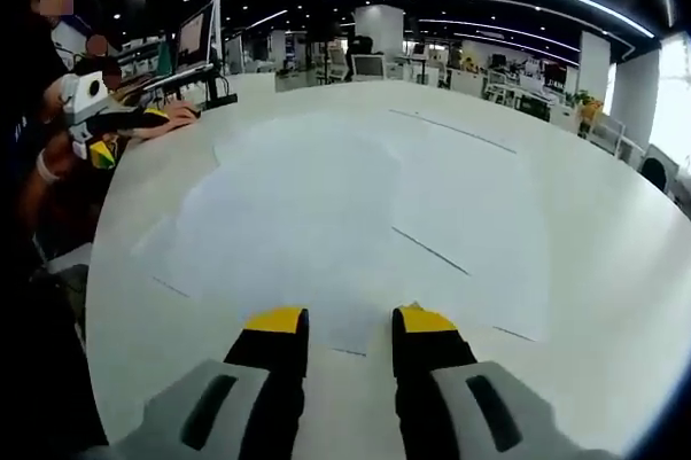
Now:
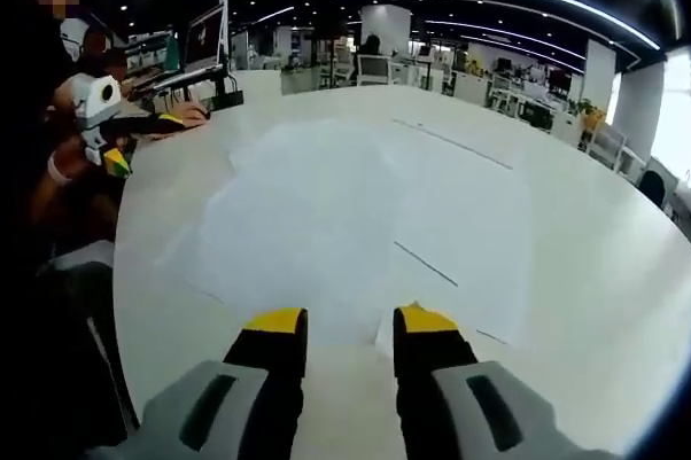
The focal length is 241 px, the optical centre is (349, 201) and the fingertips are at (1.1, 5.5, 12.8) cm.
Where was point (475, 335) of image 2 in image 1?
[491, 331]
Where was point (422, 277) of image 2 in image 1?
[427, 264]
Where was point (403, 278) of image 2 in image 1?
[403, 267]
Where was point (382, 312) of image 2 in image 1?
[379, 308]
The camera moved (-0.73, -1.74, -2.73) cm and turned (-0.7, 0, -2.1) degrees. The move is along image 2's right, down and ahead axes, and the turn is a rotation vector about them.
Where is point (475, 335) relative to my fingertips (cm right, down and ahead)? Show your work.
Same point in image 1: (491, 331)
Lens distortion: too large to triangulate
Depth: about 13.5 cm
Right of the camera: about 9.0 cm
Down from the camera: about 9.6 cm
Offset = (right, down, depth) - fingertips = (9.0, 9.6, 13.5) - (1.1, 5.5, 12.8) = (7.9, 4.1, 0.7) cm
Is that point where the fingertips would close? no
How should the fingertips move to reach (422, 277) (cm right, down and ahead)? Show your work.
Same point in image 1: (427, 264)
Lens distortion: too large to triangulate
Depth: about 18.2 cm
Right of the camera: about 5.9 cm
Down from the camera: about 6.1 cm
Offset = (right, down, depth) - fingertips = (5.9, 6.1, 18.2) - (1.1, 5.5, 12.8) = (4.8, 0.6, 5.4) cm
Is that point where the fingertips would close? no
